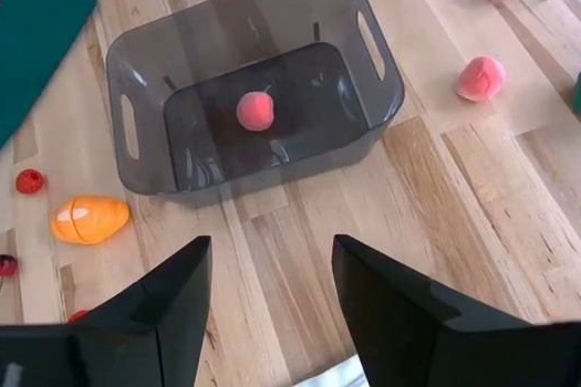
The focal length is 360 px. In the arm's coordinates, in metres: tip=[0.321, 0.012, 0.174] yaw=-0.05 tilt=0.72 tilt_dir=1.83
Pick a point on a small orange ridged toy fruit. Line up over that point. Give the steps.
Small orange ridged toy fruit: at (92, 216)
Going straight down, the gripper lands at: (318, 285)
Offset right in the image: about -0.183 m
Offset up in the image: about 0.057 m
Image right, in the arm's axes = (cos(yaw), sin(yaw)) = (cos(-0.05), sin(-0.05)) = (0.999, -0.050)
Image up, in the arm's axes = (-sin(yaw), cos(yaw)) = (0.050, 0.999)
Move = offset right * image right + offset up * image up = -0.183 * (0.999, -0.050) + 0.057 * (0.050, 0.999) = (-0.180, 0.066) m
Goal = tip + move = (0.321, 0.012) + (-0.180, 0.066) = (0.141, 0.078) m
Distance to move = sqrt((-0.180)^2 + 0.066^2) = 0.192 m
Lined up before moving (within 0.02 m)? 0.192 >= 0.02, so no
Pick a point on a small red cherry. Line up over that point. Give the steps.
Small red cherry: at (30, 178)
Going straight down, the gripper lands at: (318, 285)
Offset right in the image: about -0.266 m
Offset up in the image: about 0.101 m
Image right, in the arm's axes = (cos(yaw), sin(yaw)) = (cos(-0.05), sin(-0.05)) = (0.999, -0.050)
Image up, in the arm's axes = (-sin(yaw), cos(yaw)) = (0.050, 0.999)
Move = offset right * image right + offset up * image up = -0.266 * (0.999, -0.050) + 0.101 * (0.050, 0.999) = (-0.261, 0.114) m
Goal = tip + move = (0.321, 0.012) + (-0.261, 0.114) = (0.060, 0.126) m
Distance to move = sqrt((-0.261)^2 + 0.114^2) = 0.285 m
Lined up before moving (within 0.02 m)? 0.285 >= 0.02, so no
